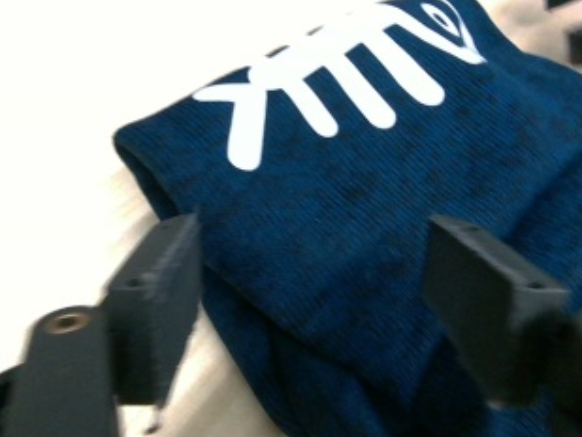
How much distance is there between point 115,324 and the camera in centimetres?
6.6

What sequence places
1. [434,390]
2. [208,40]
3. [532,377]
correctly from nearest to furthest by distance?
[532,377] < [434,390] < [208,40]

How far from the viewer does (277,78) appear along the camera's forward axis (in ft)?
0.531

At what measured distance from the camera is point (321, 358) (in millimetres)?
126

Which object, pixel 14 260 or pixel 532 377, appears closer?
pixel 532 377

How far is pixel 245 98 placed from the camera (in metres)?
0.156

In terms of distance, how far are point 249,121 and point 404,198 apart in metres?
0.063

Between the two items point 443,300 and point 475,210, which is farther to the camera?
point 475,210

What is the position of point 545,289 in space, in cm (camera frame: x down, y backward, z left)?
(1.1, -6.7, -4.1)

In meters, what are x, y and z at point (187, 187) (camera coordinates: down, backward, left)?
(-0.011, -0.138, 0.036)

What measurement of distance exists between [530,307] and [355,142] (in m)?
0.095

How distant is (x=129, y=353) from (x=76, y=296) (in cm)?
8.7

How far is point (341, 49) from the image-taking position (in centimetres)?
17.0

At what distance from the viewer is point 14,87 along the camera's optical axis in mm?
179

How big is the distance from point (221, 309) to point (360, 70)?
108 mm

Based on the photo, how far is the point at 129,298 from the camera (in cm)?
6.5

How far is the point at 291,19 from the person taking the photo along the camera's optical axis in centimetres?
23.3

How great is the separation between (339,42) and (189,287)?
0.131m

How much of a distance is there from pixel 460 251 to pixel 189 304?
0.057 m

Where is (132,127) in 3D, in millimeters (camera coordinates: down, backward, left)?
(-33, -146, 58)

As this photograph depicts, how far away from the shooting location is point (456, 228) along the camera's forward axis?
90 mm

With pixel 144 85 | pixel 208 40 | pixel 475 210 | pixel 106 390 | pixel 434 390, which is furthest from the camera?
pixel 208 40

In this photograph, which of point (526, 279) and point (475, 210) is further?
point (475, 210)
